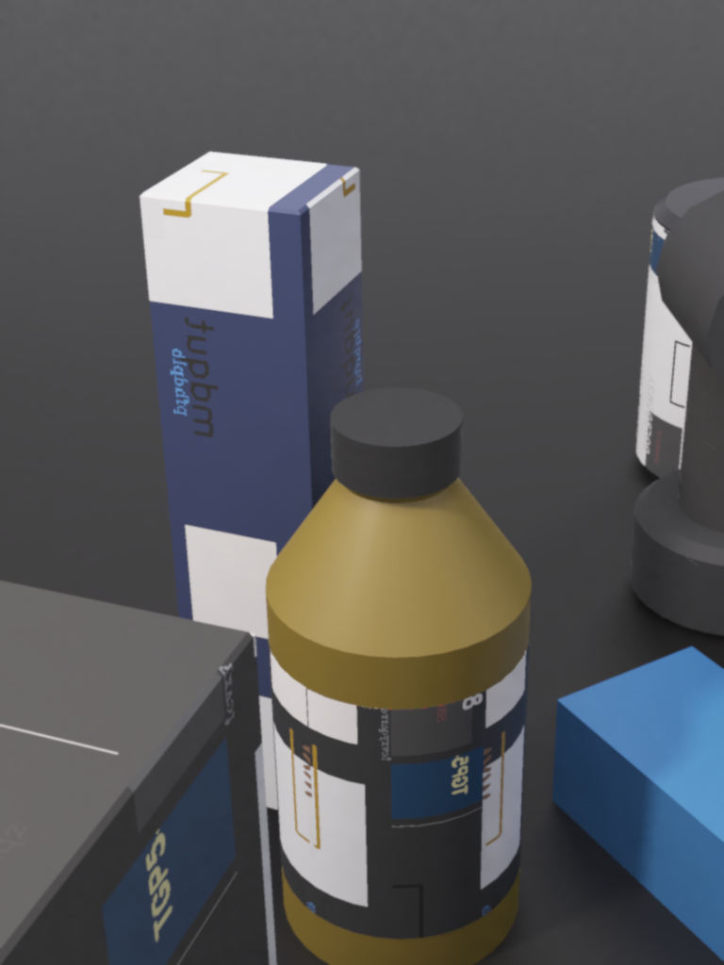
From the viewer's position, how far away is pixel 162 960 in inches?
8.45

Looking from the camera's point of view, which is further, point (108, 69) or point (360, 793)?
point (108, 69)

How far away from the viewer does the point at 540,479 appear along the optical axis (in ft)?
2.031

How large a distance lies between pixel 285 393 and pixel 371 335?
0.376m

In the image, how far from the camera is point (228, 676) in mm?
221

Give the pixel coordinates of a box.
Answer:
(250, 370)

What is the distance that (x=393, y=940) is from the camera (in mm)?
382

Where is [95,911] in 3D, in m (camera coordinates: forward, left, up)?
(0.192, 0.033, -0.054)

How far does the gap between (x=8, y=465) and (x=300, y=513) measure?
0.915ft

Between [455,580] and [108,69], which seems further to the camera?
[108,69]

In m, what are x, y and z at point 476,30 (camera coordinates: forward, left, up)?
(1.321, -0.099, 0.389)

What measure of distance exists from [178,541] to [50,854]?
0.229 metres

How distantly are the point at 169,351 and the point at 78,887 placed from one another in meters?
0.215

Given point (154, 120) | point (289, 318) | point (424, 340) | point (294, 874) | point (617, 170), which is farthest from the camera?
point (154, 120)

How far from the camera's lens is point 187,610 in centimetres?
42.4

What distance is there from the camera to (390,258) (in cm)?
84.2

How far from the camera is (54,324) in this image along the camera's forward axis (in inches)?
30.29

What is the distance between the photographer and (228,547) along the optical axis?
0.408 metres
